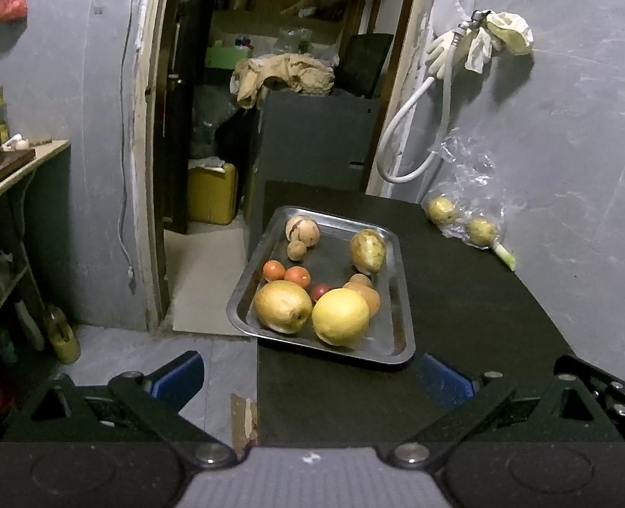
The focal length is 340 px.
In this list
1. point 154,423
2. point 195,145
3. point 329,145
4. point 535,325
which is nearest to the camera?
point 154,423

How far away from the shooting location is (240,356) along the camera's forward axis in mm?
1235

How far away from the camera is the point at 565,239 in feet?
1.53

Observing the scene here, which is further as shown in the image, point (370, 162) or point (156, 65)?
point (370, 162)

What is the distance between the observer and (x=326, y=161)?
4.492 feet

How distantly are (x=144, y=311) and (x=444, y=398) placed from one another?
127.8 cm

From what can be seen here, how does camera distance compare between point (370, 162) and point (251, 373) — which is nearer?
point (370, 162)

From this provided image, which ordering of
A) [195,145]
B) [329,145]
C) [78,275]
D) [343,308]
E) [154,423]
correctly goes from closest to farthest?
1. [154,423]
2. [343,308]
3. [78,275]
4. [329,145]
5. [195,145]

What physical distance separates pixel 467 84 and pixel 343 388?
844 mm

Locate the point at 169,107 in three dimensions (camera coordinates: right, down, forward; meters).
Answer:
(-0.723, -0.749, 1.499)

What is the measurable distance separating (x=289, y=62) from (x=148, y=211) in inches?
39.37

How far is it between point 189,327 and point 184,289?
0.782ft

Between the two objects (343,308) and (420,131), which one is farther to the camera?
(420,131)

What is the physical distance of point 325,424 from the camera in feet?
0.89

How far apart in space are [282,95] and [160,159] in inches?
20.33

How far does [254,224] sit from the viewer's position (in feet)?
4.98

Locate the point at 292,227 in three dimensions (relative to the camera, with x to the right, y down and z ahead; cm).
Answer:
(-2.8, -3.8, 48.8)

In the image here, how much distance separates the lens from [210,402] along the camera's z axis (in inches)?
40.95

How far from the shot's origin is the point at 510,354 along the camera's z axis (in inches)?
15.22

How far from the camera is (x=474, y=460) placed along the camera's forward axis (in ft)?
0.16

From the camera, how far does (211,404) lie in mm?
1033

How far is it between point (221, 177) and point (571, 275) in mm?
1694

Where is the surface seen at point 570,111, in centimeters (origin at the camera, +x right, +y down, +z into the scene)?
(46.3, -26.4, 44.0)
